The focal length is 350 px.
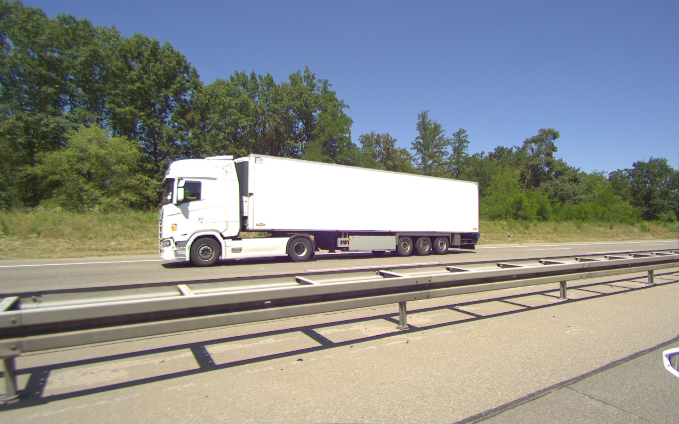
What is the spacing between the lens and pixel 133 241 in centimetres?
2012

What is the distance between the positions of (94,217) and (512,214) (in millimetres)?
45933

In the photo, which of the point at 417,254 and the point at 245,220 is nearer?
the point at 245,220

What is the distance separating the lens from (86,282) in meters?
8.41

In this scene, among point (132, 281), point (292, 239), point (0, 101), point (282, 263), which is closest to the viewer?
point (132, 281)

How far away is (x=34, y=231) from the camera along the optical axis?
60.8 feet

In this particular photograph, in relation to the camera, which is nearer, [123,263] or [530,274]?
[530,274]

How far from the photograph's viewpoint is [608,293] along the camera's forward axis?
7.13 meters

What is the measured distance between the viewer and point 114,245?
63.4ft

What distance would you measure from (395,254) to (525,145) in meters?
55.4

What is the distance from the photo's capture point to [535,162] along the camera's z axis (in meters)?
58.6

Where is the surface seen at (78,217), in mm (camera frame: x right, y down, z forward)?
(-15683, 149, 20706)

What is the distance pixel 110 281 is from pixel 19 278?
9.31 ft

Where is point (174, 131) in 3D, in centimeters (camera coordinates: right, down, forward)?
(-1587, -753, 3303)

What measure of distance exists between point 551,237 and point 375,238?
32.1 metres

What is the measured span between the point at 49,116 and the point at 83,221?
13.7m

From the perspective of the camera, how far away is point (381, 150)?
6948 centimetres

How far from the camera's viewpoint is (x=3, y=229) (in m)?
18.0

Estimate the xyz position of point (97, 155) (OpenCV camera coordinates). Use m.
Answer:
(-19.11, -4.40, 27.15)

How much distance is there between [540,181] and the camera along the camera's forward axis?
5867 centimetres

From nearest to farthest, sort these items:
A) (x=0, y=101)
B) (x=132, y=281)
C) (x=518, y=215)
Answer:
(x=132, y=281), (x=0, y=101), (x=518, y=215)

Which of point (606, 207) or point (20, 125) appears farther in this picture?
point (606, 207)

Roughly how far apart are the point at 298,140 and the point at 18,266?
30265mm
